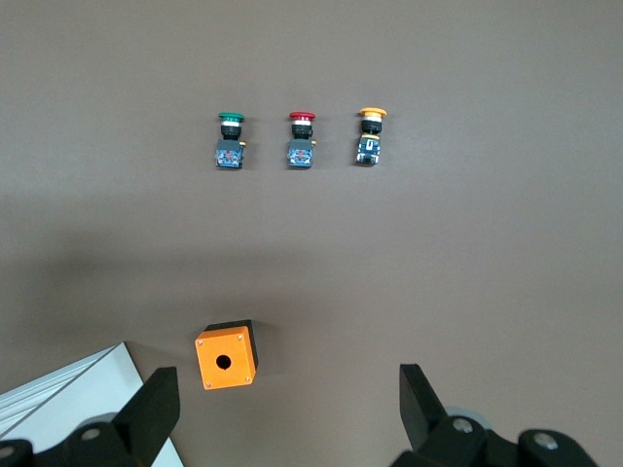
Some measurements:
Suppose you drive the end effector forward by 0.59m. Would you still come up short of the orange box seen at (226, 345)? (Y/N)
N
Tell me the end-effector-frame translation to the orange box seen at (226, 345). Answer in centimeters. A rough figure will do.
In gripper coordinates, the offset from the fingertips to the orange box seen at (226, 345) is 11cm to the left, 14cm down and 36cm forward.
